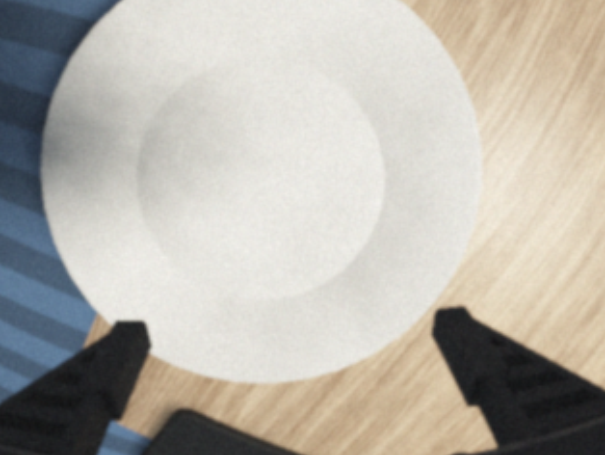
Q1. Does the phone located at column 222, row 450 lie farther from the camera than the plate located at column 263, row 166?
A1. Yes.

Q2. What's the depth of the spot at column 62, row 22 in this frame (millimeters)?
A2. 148 millimeters.

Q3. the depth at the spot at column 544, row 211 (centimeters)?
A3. 20 centimeters.

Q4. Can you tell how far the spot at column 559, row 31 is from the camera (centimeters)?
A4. 16 centimeters.

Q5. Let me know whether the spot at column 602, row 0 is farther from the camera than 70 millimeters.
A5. Yes.

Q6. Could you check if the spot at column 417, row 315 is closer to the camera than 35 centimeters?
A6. Yes.

